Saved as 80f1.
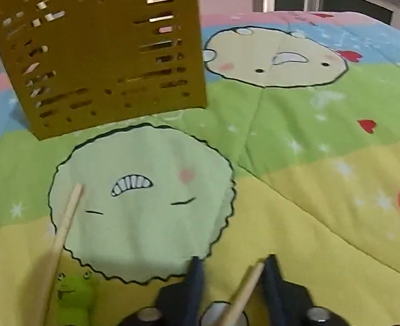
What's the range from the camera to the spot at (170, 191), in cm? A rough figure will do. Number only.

15

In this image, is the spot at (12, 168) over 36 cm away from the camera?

no

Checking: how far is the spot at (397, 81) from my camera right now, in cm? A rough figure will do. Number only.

20

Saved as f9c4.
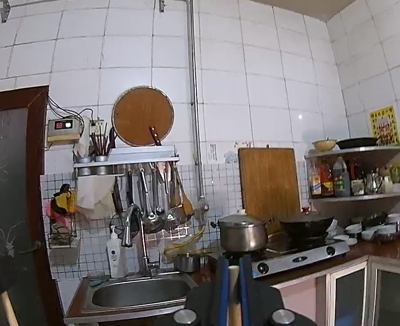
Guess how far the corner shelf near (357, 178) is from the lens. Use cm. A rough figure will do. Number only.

169

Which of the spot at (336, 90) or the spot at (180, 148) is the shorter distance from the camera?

spot at (180, 148)

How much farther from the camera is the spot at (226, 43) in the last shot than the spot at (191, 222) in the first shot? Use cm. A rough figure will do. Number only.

171

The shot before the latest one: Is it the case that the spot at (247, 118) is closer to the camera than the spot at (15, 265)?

no

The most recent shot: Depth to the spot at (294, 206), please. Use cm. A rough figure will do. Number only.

177

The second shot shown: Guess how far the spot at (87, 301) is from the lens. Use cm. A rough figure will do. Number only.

99

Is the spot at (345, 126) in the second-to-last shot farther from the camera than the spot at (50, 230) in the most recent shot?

no

